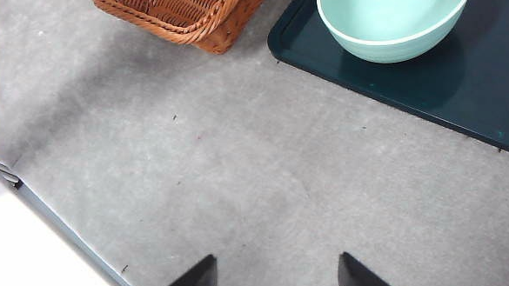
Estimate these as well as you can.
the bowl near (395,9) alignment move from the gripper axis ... Right 11cm, then up 8cm.
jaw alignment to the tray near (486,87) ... Right 17cm, then up 2cm.
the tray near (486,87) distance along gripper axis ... 21cm.
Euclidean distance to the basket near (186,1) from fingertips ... 43cm.
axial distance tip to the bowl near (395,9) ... 29cm.
